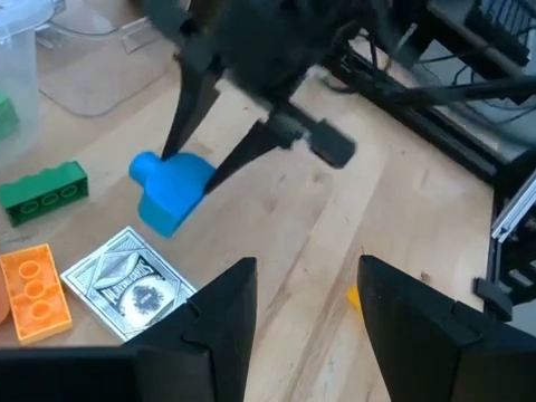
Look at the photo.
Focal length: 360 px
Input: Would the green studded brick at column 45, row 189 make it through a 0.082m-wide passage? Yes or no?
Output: yes
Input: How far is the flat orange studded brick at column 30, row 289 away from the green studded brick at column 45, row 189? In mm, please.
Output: roughly 80mm
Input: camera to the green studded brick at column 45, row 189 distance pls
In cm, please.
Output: roughly 28.6cm
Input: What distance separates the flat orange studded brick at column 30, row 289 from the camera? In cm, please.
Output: roughly 25.3cm
